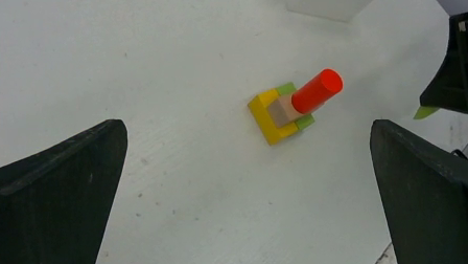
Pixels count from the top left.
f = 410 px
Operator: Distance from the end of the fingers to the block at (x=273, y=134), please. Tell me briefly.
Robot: Around 26.1cm, I'd say.
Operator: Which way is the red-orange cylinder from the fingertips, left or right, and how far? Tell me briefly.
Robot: For the red-orange cylinder: 6.1cm to the right.
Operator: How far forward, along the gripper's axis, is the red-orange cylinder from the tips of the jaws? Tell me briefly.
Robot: 15.4cm more.
